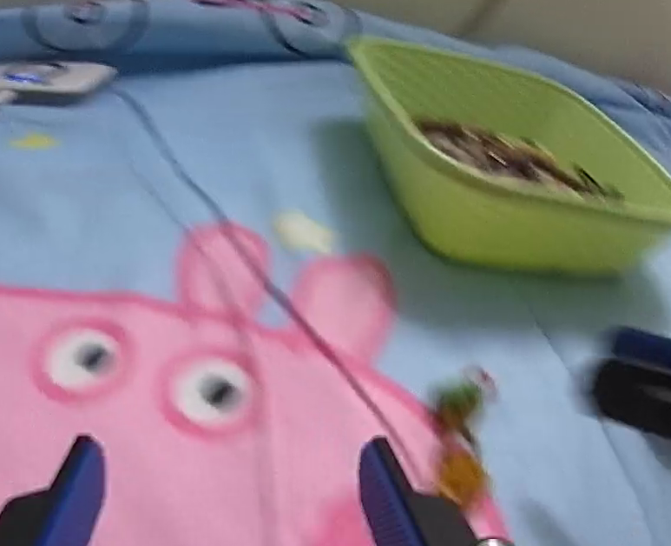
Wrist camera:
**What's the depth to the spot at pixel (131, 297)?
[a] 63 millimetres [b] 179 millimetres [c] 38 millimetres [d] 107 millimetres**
b

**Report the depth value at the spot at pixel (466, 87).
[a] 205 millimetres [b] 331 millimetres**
b

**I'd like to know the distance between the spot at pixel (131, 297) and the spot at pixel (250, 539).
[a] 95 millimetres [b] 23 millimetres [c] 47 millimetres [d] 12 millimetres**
a

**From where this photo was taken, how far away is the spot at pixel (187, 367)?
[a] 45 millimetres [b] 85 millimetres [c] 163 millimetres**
c

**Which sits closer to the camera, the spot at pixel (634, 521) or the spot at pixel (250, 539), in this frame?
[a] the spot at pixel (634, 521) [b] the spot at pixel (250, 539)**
b

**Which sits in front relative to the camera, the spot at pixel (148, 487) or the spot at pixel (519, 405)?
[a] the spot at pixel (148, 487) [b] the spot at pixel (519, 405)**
a

